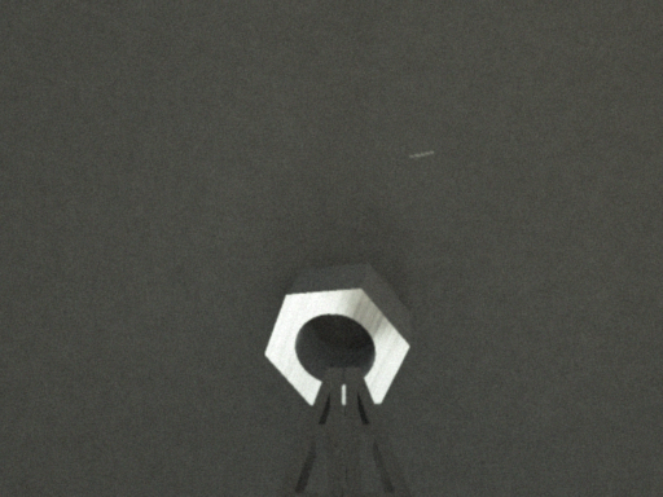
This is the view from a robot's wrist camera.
(1) Is the spot at pixel column 21, row 199 further back in the scene than the nut seen at column 350, row 299?
Solution: yes
(2) What's the distance from my viewpoint to the spot at pixel column 175, row 127? No need to be exact. Don't use digits.
Solution: six inches
(3) Now find how far the spot at pixel column 158, row 466 is from the nut seen at column 350, row 299. No need to be exact. Don't use digits.
Solution: five inches
(4) What is the distance between the camera and the spot at pixel column 218, row 466? No need to be exact. Don't use digits.
Solution: eight inches
(5) Estimate depth: the spot at pixel column 34, row 383. No need to be exact. Don't use digits.
Solution: eight inches
